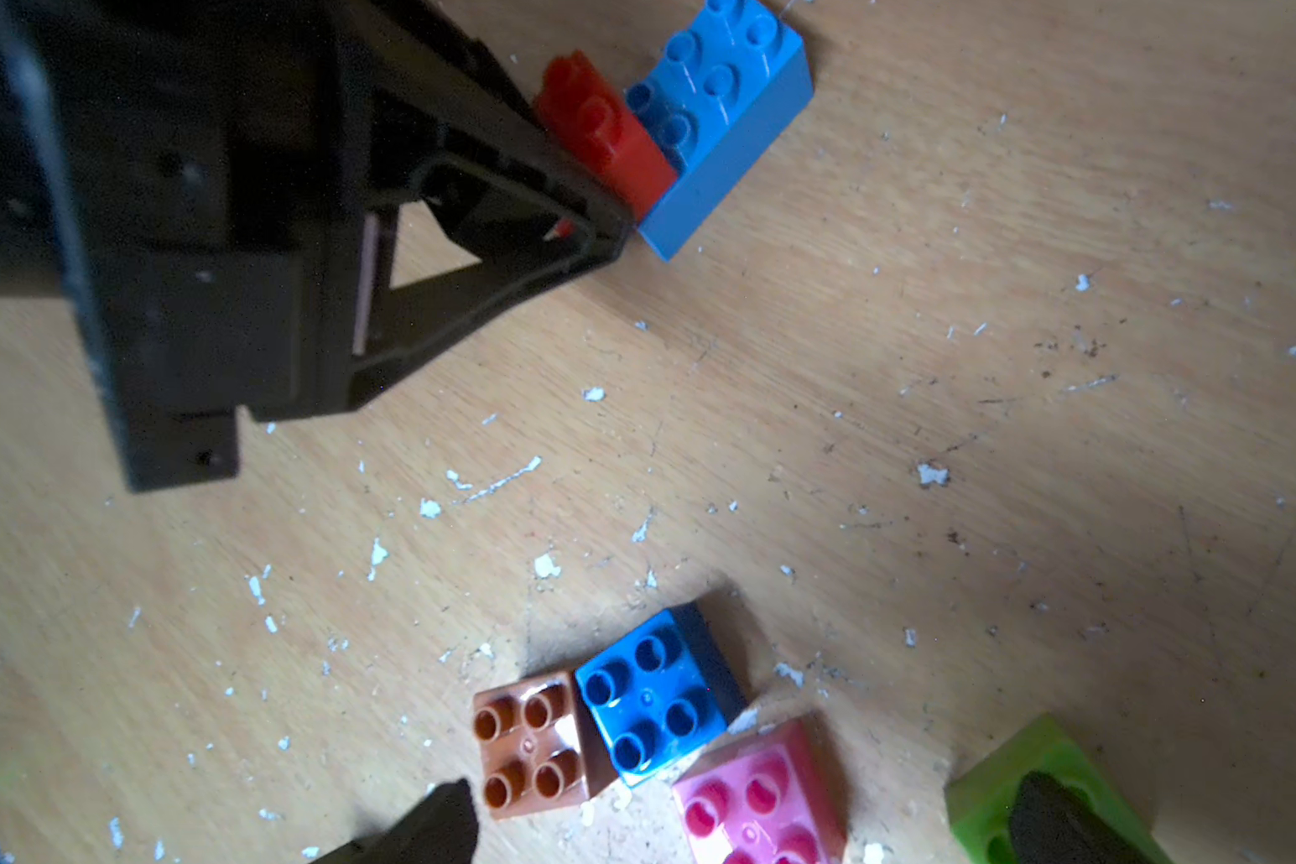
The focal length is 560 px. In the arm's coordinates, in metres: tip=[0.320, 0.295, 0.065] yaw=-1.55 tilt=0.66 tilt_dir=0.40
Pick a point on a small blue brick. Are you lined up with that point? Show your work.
Small blue brick: at (660, 689)
Where the gripper would land if lowered vertically: (778, 742)
Error right in the picture ≈ -0.030 m
Error up in the picture ≈ 0.010 m
Picture right, in the arm's axes = (cos(yaw), sin(yaw)) = (cos(-1.55), sin(-1.55)) = (0.021, -1.000)
Picture up, in the arm's axes = (-sin(yaw), cos(yaw)) = (1.000, 0.021)
Move = error right · picture right + error up · picture up = -0.030 · (0.021, -1.000) + 0.010 · (1.000, 0.021) = (0.009, 0.030) m
New position = tip + move = (0.320, 0.295) + (0.009, 0.030) = (0.329, 0.325) m
Distance to move = √(0.009² + 0.030²) = 0.031 m
Lined up (within 0.02 m)? 0.031 ≥ 0.02, so no
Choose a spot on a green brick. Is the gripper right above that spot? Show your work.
Green brick: at (1040, 749)
Where the gripper would land if lowered vertically: (778, 742)
Error right in the picture ≈ 0.056 m
Error up in the picture ≈ 0.003 m
Picture right, in the arm's axes = (cos(yaw), sin(yaw)) = (cos(-1.55), sin(-1.55)) = (0.021, -1.000)
Picture up, in the arm's axes = (-sin(yaw), cos(yaw)) = (1.000, 0.021)
Move = error right · picture right + error up · picture up = 0.056 · (0.021, -1.000) + 0.003 · (1.000, 0.021) = (0.004, -0.056) m
New position = tip + move = (0.320, 0.295) + (0.004, -0.056) = (0.324, 0.239) m
Distance to move = √(0.004² + (-0.056)²) = 0.056 m
Lined up (within 0.02 m)? 0.056 ≥ 0.02, so no
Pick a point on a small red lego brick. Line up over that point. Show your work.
Small red lego brick: at (581, 109)
Where the gripper would land if lowered vertically: (778, 742)
Error right in the picture ≈ -0.039 m
Error up in the picture ≈ 0.137 m
Picture right, in the arm's axes = (cos(yaw), sin(yaw)) = (cos(-1.55), sin(-1.55)) = (0.021, -1.000)
Picture up, in the arm's axes = (-sin(yaw), cos(yaw)) = (1.000, 0.021)
Move = error right · picture right + error up · picture up = -0.039 · (0.021, -1.000) + 0.137 · (1.000, 0.021) = (0.136, 0.042) m
New position = tip + move = (0.320, 0.295) + (0.136, 0.042) = (0.456, 0.337) m
Distance to move = √(0.136² + 0.042²) = 0.142 m
Lined up to begin with (within 0.02 m)? 0.142 ≥ 0.02, so no
